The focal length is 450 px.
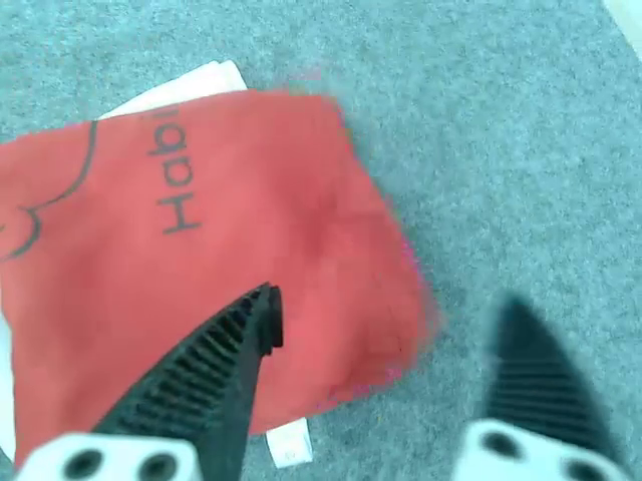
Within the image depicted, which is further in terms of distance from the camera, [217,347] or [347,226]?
[347,226]

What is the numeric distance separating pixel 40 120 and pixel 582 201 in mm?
282

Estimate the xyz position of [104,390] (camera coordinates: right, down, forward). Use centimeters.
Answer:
(-7.9, 5.8, 17.1)

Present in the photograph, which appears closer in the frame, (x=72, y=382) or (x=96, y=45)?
(x=72, y=382)

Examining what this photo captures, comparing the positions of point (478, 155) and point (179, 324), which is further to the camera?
point (478, 155)

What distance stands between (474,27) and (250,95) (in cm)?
14.4

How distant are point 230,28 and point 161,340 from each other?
6.50 inches

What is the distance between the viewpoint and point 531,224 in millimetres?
243

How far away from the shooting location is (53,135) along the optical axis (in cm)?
19.7

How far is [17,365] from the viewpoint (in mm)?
172

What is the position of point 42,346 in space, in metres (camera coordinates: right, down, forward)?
(-0.103, 0.042, 0.173)

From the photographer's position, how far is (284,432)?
17.3 cm

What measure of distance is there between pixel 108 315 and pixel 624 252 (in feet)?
0.85

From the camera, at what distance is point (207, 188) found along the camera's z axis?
0.20 metres

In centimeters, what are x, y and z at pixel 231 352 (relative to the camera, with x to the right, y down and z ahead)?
(-1.9, 2.7, 10.3)

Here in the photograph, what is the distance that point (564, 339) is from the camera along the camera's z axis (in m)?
0.23

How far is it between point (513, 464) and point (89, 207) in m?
0.18

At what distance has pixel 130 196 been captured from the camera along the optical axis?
196 millimetres

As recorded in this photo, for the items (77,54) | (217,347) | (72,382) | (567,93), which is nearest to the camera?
(217,347)

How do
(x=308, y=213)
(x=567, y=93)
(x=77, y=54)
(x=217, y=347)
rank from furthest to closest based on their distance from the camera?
(x=567, y=93) > (x=77, y=54) > (x=308, y=213) > (x=217, y=347)

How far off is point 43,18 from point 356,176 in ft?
0.59

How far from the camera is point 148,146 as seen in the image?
7.85 inches

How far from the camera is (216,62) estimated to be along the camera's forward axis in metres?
0.24
